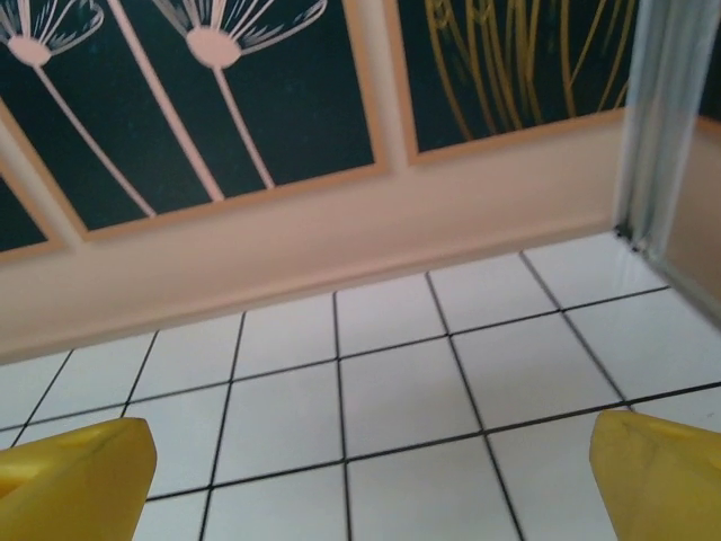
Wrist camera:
Operator: Checking: how far is the surface at x=498, y=187 from my camera right now (centimeters)? Number only.
Robot: 47.2
Operator: Would you say the surface at x=296, y=278 lies more than 23 centimeters from where the camera is?
Robot: Yes.
Operator: Between the surface at x=128, y=232 and the surface at x=598, y=519, which is at greater depth?
Robot: surface at x=128, y=232
